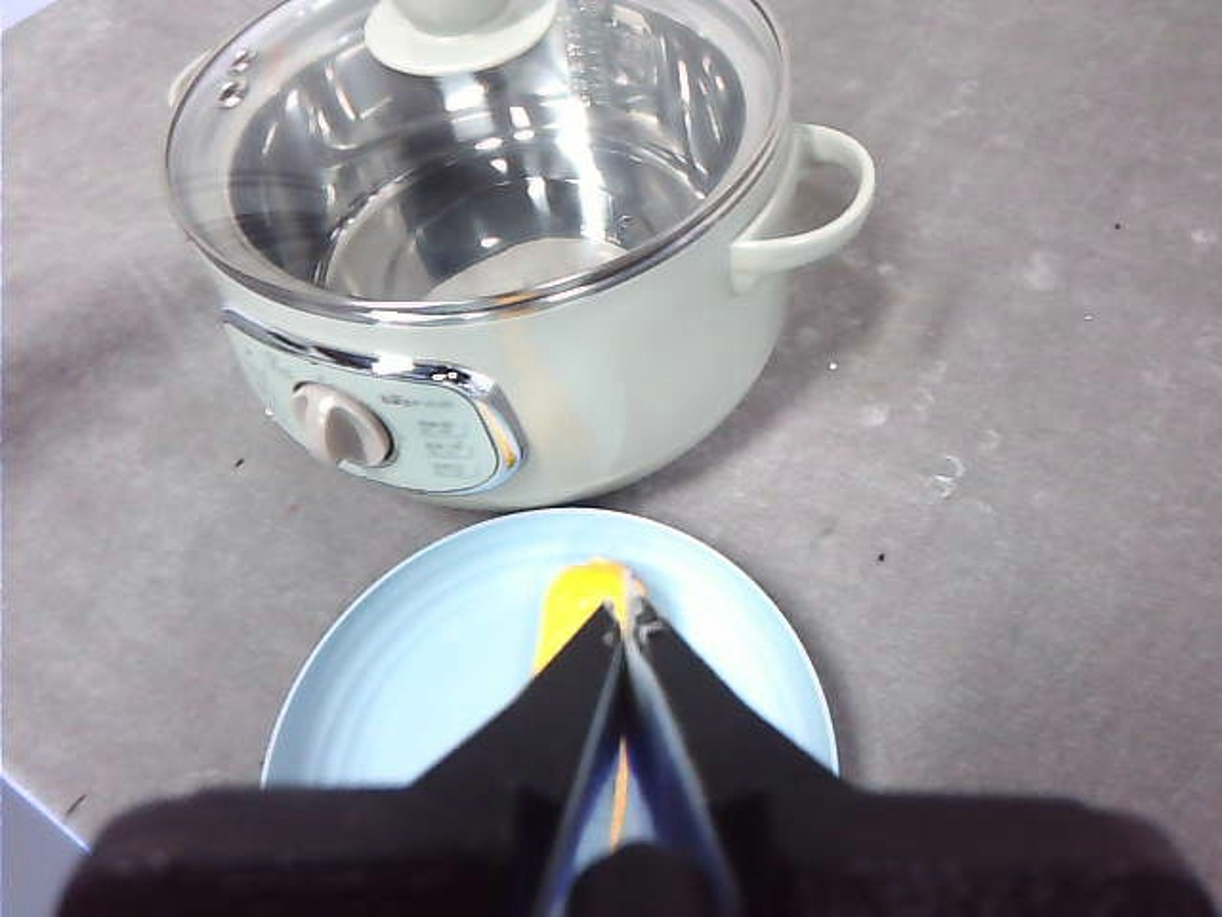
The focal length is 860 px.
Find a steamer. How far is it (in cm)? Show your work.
Pixel: (573, 365)
Endpoints: (201, 255), (827, 255)
Span in the image = 827 − 201 = 626 px
Physical span ≈ 21.8 cm
Depth = focal length × physical span ÷ span in the image = 860 × 21.8 ÷ 626 = 29.9 cm
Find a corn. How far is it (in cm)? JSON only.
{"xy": [569, 597], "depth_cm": 33.7}
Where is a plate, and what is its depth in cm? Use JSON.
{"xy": [419, 671], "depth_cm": 34.1}
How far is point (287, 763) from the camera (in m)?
0.315
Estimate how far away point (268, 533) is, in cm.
39.0
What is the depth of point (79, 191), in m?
0.546
